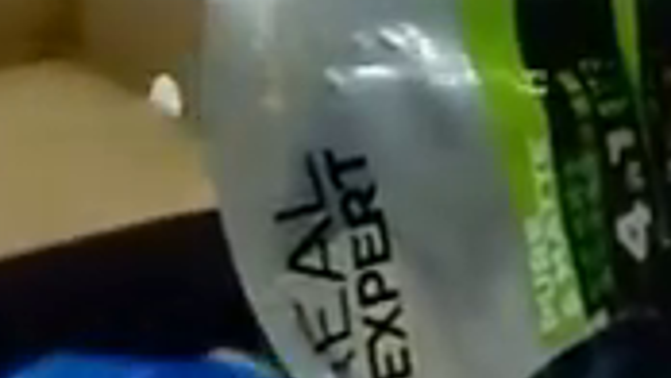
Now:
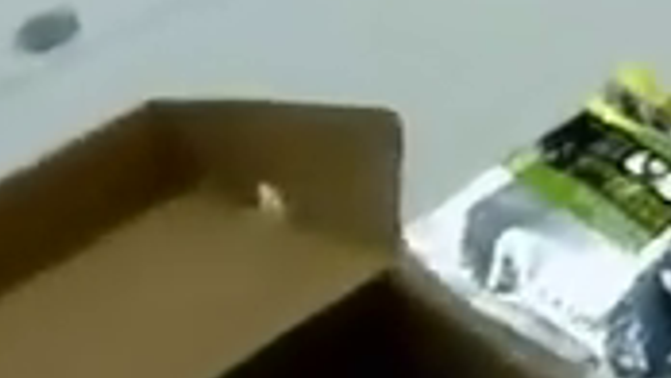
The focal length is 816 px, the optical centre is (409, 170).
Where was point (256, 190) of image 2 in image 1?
[152, 79]
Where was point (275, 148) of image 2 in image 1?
[189, 45]
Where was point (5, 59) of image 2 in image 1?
out of view
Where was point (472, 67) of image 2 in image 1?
hidden
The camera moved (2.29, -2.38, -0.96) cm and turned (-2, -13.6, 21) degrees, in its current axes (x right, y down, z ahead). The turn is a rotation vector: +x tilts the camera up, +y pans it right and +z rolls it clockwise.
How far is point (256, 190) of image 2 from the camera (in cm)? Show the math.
Same point in image 1: (152, 79)
Lens distortion: too large to triangulate
Depth by eye ≈ 28.1 cm
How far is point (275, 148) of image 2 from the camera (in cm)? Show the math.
Same point in image 1: (189, 45)
Lens distortion: too large to triangulate
Depth by eye ≈ 26.2 cm
